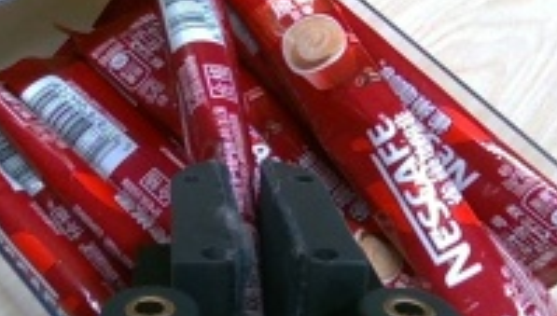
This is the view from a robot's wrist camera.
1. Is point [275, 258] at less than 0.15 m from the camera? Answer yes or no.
Yes.
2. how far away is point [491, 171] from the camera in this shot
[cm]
16.9 cm.
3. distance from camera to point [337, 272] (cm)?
7.8 cm.
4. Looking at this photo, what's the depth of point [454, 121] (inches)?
6.7 in.
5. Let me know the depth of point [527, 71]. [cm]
28.6 cm.
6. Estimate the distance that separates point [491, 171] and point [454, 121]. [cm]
1.6 cm.
